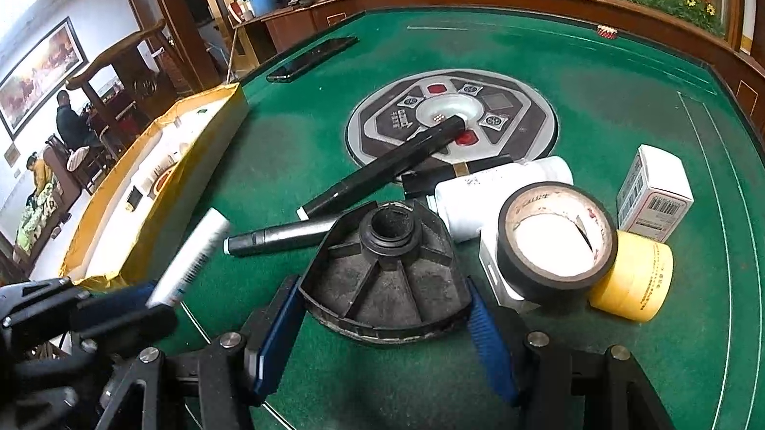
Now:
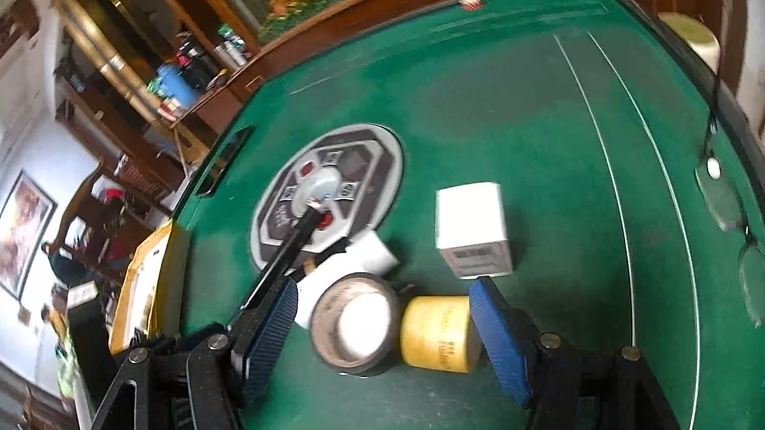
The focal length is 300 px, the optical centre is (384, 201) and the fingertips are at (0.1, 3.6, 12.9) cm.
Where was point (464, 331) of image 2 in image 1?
[670, 273]
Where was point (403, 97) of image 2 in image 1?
[547, 72]
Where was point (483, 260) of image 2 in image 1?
[658, 220]
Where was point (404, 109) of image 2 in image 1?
[549, 81]
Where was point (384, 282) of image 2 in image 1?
[597, 203]
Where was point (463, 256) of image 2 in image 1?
[653, 208]
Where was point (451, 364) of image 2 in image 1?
[646, 308]
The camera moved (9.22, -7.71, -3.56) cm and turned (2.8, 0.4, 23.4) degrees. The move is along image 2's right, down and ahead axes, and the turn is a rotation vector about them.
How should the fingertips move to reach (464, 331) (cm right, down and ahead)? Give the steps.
Match in image 1: (670, 273)
Lens distortion: too large to triangulate
Depth by eye: about 11.8 cm
Right of the camera: about 3.5 cm
Down from the camera: about 5.7 cm
From the fingertips = (right, down, depth) - fingertips = (3.5, 5.7, 11.8) - (0.1, 3.6, 12.9) = (3.4, 2.1, -1.1) cm
Between the fingers? maybe
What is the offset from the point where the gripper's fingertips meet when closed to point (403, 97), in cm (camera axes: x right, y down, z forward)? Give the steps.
Match in image 1: (547, 72)
Lens distortion: too large to triangulate
Depth by eye: about 32.6 cm
Right of the camera: about 2.3 cm
Down from the camera: about -11.8 cm
From the fingertips = (right, down, depth) - fingertips = (2.3, -11.8, 32.6) - (0.1, 3.6, 12.9) = (2.2, -15.4, 19.7) cm
Between the fingers? no
